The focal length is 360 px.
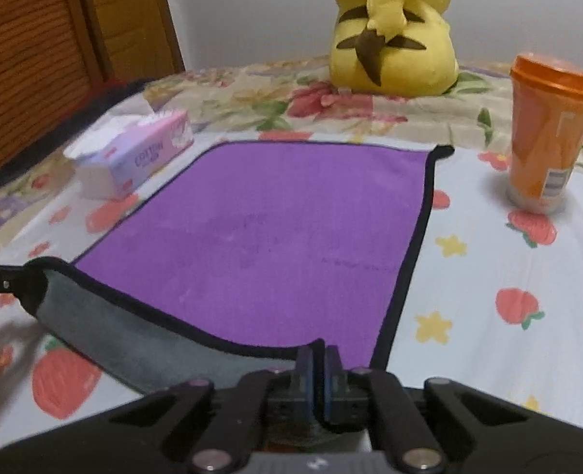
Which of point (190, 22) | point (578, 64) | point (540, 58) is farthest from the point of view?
point (190, 22)

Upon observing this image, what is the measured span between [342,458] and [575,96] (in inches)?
11.03

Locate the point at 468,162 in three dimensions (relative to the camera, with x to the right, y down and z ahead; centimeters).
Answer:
(18.8, -8.4, 34.7)

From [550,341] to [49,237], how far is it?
52.1 centimetres

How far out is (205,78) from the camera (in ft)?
2.952

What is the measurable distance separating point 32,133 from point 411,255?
3.025ft

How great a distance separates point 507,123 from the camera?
1.497 feet

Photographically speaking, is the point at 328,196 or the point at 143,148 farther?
the point at 143,148

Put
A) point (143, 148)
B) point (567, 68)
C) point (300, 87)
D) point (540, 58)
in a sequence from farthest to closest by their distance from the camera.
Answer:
point (300, 87)
point (143, 148)
point (540, 58)
point (567, 68)

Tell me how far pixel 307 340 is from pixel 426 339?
7.2 cm

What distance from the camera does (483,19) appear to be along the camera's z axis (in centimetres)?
113.5

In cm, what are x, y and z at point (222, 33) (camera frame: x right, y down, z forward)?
(-38.0, -108.1, 165.4)

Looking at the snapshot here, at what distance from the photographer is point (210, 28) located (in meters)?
1.659

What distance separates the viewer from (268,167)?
0.387 metres

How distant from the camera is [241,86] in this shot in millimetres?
806

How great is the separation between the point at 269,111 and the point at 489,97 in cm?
39.7

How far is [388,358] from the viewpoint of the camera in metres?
0.189

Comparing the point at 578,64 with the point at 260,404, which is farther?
the point at 578,64

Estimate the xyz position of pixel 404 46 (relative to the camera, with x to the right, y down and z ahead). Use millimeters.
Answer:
(180, -321, 516)

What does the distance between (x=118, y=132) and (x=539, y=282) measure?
497 mm

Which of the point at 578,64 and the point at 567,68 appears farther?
the point at 578,64

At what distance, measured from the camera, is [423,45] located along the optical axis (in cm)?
51.8

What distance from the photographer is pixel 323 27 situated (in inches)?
57.64
